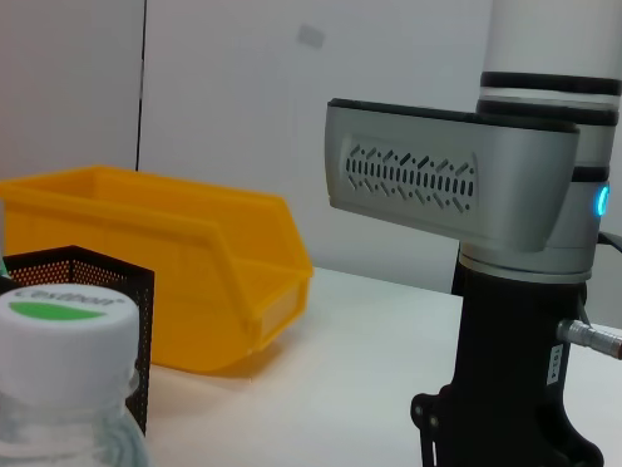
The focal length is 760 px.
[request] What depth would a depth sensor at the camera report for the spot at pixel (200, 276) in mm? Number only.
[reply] 534
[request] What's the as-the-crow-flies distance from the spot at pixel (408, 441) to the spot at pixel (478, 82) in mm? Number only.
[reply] 467
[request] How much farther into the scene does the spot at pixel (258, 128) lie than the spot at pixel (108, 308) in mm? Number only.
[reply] 727
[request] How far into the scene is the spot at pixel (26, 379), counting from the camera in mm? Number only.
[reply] 158
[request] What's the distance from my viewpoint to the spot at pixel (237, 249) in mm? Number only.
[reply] 656
